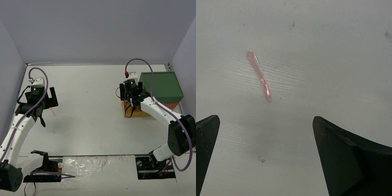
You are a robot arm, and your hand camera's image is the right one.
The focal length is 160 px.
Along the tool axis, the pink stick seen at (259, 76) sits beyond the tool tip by 15.0 cm.
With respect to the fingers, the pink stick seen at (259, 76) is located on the left.
